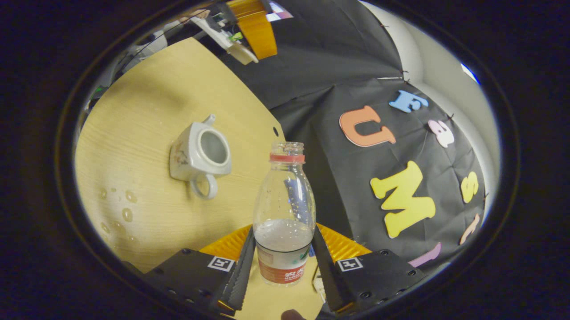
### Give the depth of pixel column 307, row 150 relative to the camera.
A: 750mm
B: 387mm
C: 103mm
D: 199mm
A

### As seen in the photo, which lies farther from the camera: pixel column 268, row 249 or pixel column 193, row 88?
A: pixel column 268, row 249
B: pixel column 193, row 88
B

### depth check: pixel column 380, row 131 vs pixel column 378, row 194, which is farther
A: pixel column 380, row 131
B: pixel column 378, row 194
A

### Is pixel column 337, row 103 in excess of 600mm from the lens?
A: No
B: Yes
B

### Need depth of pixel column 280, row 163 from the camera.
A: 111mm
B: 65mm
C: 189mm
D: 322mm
A

